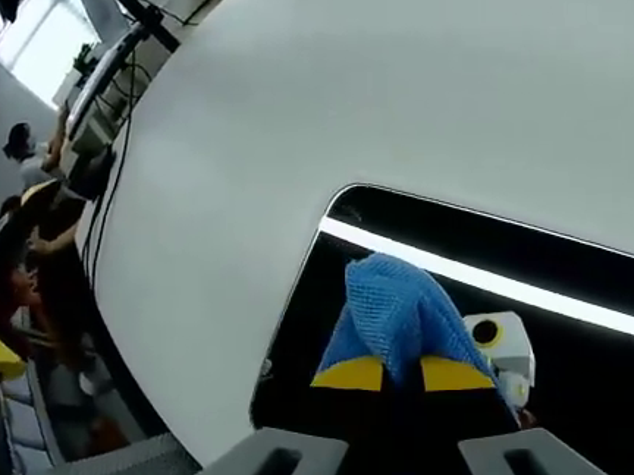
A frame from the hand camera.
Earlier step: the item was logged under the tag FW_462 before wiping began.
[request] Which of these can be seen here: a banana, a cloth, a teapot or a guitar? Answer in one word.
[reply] Cloth
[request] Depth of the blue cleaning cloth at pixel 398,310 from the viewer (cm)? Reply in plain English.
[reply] The blue cleaning cloth at pixel 398,310 has a depth from the camera of 9.4 centimetres.
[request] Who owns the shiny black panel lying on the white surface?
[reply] I can't tell who owns it from the photo.
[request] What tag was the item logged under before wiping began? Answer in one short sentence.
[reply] It was logged under the tag FW_462.
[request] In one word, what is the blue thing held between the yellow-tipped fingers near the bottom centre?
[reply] Cloth
